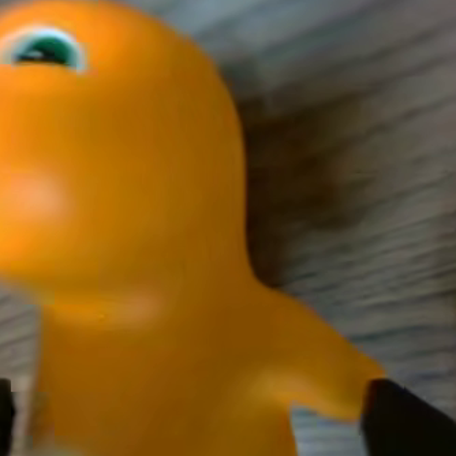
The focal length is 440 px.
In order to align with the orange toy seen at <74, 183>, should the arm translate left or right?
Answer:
left
